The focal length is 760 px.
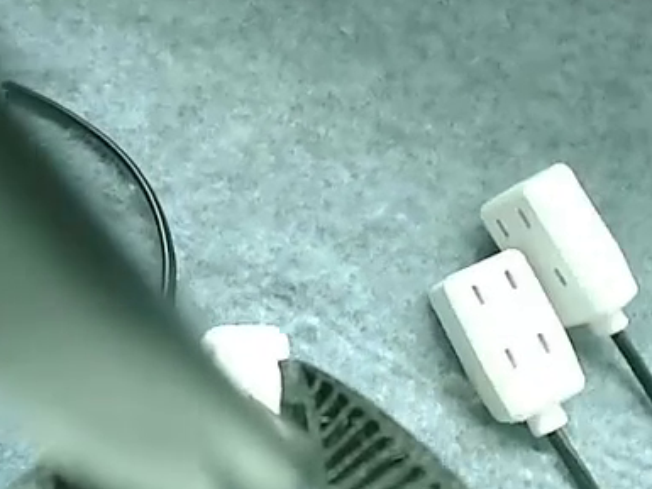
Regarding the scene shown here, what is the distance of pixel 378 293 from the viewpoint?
25.9cm

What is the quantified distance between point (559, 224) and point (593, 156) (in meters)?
0.059

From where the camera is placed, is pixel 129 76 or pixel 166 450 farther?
pixel 129 76

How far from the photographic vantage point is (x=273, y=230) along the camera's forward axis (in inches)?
10.32

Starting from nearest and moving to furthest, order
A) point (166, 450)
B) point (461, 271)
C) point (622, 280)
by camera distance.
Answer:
point (166, 450) < point (622, 280) < point (461, 271)

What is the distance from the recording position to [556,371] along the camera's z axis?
0.238 m

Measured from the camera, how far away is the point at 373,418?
111mm

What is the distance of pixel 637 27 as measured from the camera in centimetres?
30.8

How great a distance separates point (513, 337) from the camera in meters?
0.238

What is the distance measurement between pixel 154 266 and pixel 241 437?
155 mm

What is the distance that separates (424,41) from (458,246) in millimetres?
84

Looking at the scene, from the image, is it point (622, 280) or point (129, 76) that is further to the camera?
point (129, 76)

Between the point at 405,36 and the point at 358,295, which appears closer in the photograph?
the point at 358,295

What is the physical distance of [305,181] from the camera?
0.270m

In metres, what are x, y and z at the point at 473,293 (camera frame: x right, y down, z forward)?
(0.046, 0.015, 0.240)

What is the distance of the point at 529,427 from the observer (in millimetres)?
247

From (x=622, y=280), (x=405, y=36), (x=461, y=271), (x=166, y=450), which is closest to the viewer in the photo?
(x=166, y=450)

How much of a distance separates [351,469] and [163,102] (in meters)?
0.199

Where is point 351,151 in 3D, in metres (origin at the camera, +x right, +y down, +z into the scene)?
(0.009, -0.034, 0.276)

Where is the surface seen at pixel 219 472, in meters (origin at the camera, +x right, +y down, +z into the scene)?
(-0.015, 0.031, 0.105)

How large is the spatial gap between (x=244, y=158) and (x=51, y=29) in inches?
3.44

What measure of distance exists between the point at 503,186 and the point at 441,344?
0.064 m

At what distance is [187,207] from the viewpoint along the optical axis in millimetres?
261
